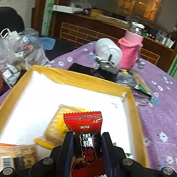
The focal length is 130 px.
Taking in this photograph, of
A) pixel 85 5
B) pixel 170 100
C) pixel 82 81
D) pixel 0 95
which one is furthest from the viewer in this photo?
pixel 85 5

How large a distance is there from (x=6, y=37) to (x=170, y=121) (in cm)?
122.6

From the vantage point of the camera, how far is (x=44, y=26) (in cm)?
145.7

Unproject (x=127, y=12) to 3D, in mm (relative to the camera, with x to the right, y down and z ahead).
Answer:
(388, -777, 1169)

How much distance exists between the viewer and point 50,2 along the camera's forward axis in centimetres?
125.4

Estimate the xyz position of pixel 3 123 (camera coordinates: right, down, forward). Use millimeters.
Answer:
(-140, 55, 182)

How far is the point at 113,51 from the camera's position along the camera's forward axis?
17.27 inches

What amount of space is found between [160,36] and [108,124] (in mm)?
1132

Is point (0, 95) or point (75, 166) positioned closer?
point (75, 166)

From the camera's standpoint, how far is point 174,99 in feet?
1.41

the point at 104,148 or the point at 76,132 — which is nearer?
the point at 104,148

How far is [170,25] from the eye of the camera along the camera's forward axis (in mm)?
1048

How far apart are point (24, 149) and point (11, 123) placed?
6.7 centimetres

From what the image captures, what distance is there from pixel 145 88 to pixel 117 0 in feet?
3.90

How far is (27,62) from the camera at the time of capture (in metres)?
0.89

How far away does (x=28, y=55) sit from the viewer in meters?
0.91

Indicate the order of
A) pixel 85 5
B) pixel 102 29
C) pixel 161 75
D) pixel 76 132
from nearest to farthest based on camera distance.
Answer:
1. pixel 76 132
2. pixel 161 75
3. pixel 102 29
4. pixel 85 5

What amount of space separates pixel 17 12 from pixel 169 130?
1.72m

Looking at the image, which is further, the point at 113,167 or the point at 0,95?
the point at 0,95

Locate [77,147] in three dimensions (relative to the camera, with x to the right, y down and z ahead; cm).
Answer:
(-1.0, 5.3, 11.2)

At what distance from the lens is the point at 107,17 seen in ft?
3.56

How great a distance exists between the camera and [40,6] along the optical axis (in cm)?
125.2

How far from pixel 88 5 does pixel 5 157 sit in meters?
1.49
